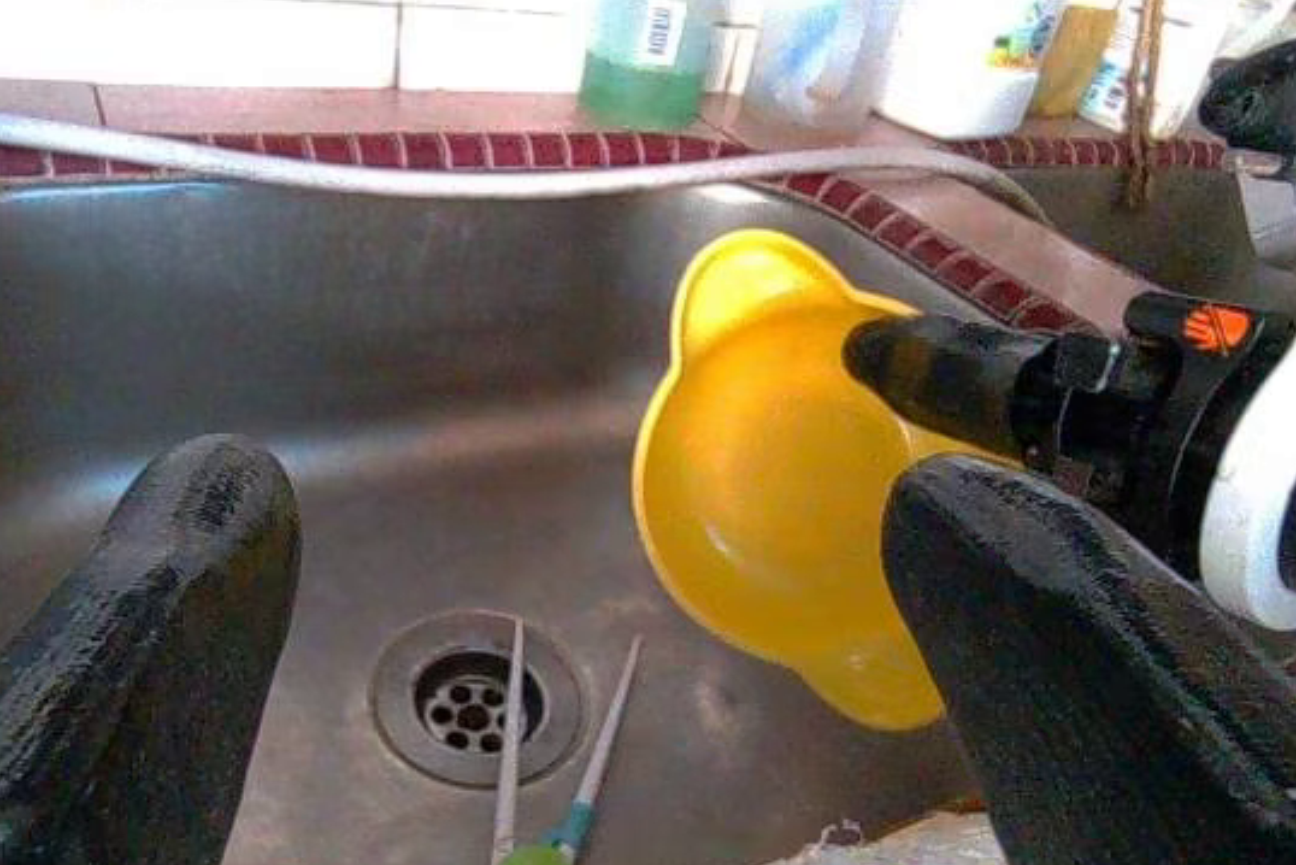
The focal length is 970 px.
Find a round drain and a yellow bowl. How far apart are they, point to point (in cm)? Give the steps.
Round drain: pixel (444, 675), depth: about 41.0 cm
Yellow bowl: pixel (769, 459), depth: about 29.0 cm
Gap across the image: about 14.1 cm
Depth gap = 41.0 - 29.0 = 12.0 cm
Total distance = sqrt(gap across the image^2 + depth gap^2) = sqrt(14.1^2 + 12.0^2) = 18.5 cm
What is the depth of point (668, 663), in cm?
43.1
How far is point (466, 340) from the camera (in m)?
0.456
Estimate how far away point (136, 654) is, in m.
0.066
